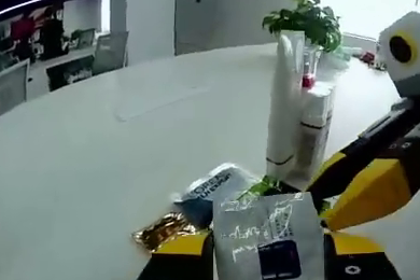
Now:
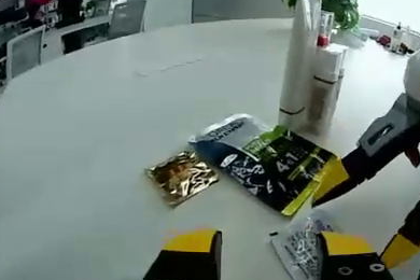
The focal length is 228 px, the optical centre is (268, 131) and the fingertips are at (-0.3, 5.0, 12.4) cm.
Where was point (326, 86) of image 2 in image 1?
[315, 132]
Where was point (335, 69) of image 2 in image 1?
[323, 112]
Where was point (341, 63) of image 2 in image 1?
[329, 103]
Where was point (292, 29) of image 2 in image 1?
[275, 65]
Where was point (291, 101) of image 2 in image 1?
[278, 150]
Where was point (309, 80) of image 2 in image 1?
[296, 126]
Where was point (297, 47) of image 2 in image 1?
[282, 91]
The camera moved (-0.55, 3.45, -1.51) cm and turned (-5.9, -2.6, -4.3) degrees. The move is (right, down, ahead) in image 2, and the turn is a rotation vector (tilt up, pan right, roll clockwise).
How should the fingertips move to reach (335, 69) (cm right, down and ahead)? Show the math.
Same point in image 1: (323, 112)
Lens distortion: too large to triangulate
Estimated depth ≈ 26.5 cm
Right of the camera ≈ 8.2 cm
Down from the camera ≈ -7.7 cm
From the fingertips = (right, down, depth) - fingertips = (8.2, -7.7, 26.5) - (-0.3, 5.0, 12.4) = (8.5, -12.7, 14.1) cm
Between the fingers? no
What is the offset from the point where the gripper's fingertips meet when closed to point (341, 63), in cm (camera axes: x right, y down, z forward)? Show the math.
Same point in image 1: (329, 103)
Lens distortion: too large to triangulate
Estimated depth ≈ 27.5 cm
Right of the camera ≈ 9.5 cm
Down from the camera ≈ -8.9 cm
From the fingertips = (right, down, depth) - fingertips = (9.5, -8.9, 27.5) - (-0.3, 5.0, 12.4) = (9.8, -13.9, 15.1) cm
Between the fingers? no
